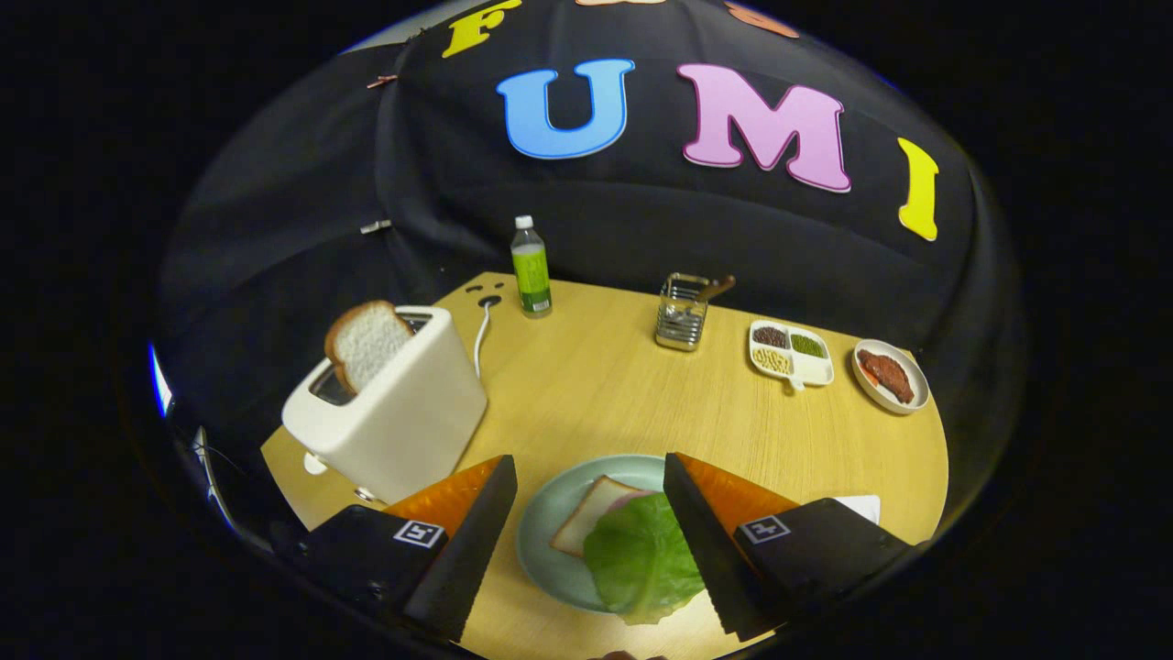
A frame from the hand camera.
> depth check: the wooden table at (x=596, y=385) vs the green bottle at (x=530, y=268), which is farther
the green bottle
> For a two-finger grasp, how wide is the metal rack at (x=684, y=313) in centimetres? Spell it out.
eight centimetres
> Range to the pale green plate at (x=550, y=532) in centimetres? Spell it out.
twenty-three centimetres
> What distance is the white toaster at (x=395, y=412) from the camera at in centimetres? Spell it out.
twenty-one centimetres
